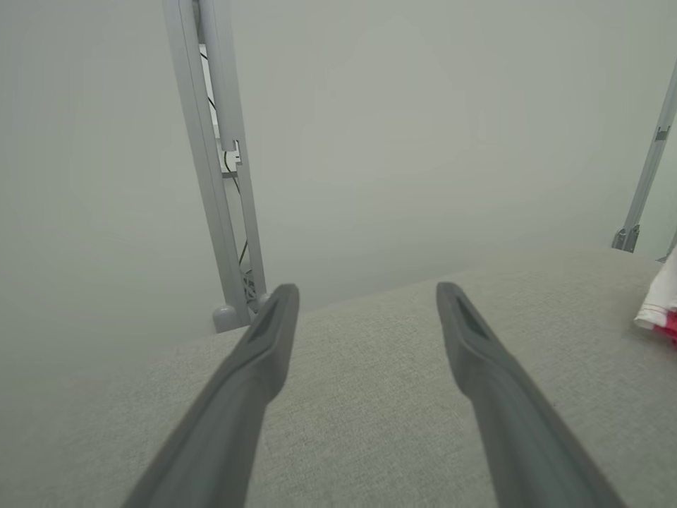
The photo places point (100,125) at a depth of 17.8 inches.
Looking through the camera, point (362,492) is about 6.7 inches away.
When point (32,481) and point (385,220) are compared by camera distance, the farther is point (385,220).
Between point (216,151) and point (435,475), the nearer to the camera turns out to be point (435,475).
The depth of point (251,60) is 19.1 inches.
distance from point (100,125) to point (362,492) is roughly 19.6 inches
